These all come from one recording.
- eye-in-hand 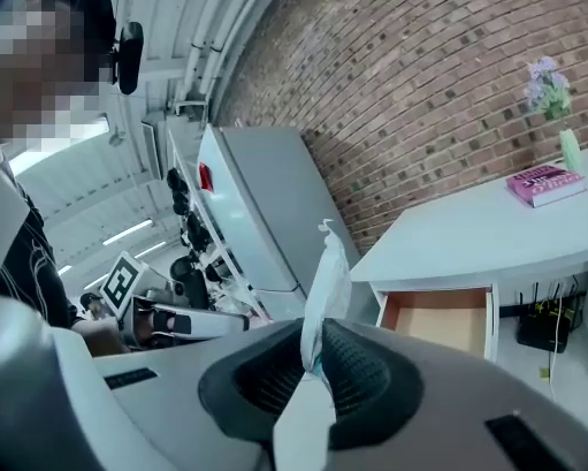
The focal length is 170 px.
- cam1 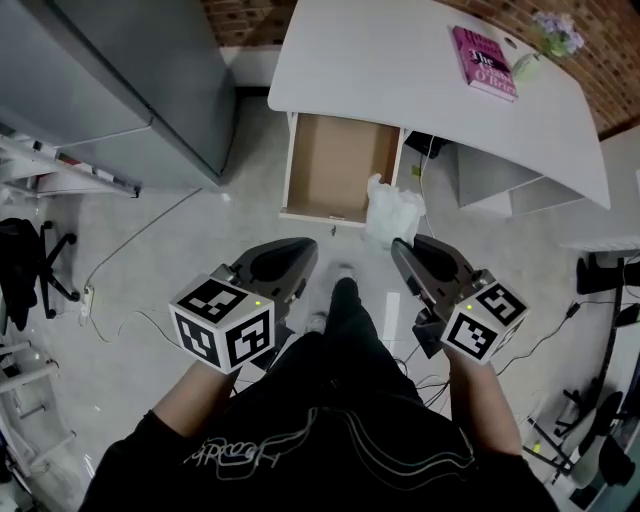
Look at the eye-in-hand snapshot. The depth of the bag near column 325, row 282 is 113 mm.
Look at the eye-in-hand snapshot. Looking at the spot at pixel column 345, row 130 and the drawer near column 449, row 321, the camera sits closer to the drawer near column 449, row 321.
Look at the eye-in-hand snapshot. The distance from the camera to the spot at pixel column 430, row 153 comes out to 638 mm.
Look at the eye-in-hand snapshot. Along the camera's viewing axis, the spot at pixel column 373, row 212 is 1011 mm out.
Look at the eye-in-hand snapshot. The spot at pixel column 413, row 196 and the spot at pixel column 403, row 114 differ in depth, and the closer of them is the spot at pixel column 403, row 114.
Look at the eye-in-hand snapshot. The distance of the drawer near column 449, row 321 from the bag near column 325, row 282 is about 553 mm.
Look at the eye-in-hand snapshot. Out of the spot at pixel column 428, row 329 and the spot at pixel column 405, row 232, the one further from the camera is the spot at pixel column 405, row 232.
